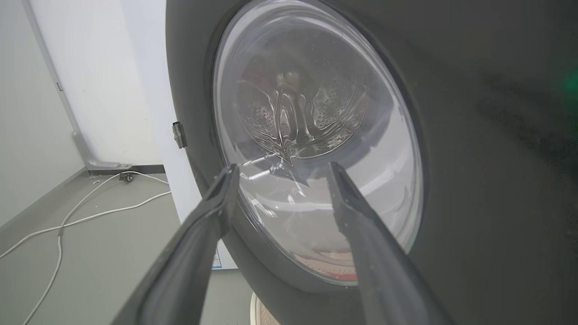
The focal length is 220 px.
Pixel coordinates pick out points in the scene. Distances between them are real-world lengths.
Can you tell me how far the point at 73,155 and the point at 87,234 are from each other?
47.0 cm

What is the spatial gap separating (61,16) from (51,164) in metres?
0.616

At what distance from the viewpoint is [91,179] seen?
1118mm

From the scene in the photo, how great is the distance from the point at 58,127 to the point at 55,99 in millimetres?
121

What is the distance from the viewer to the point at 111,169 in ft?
3.601

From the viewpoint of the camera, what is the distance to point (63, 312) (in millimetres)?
557

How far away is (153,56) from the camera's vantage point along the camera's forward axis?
1.214 feet

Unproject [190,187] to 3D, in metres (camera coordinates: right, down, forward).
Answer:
(-0.215, 0.068, 0.497)

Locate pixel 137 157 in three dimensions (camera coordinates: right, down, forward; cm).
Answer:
(-75.4, 0.0, 111.5)

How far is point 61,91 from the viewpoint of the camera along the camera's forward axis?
0.943 meters

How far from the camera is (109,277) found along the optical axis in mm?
651

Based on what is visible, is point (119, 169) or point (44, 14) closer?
point (44, 14)

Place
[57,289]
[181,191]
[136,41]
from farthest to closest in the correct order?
[57,289] → [181,191] → [136,41]

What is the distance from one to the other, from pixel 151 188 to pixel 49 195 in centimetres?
41.3

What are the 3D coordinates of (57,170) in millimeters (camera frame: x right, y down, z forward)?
(-1030, 59, 955)

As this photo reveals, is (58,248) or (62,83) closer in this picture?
(58,248)

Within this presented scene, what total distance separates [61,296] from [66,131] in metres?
0.754

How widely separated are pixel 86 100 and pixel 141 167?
0.388m

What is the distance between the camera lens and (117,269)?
26.67 inches

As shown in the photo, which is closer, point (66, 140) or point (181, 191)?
point (181, 191)

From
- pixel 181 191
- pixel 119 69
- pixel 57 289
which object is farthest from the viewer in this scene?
pixel 119 69

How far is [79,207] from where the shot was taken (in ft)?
3.071

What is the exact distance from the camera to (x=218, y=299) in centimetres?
59.0
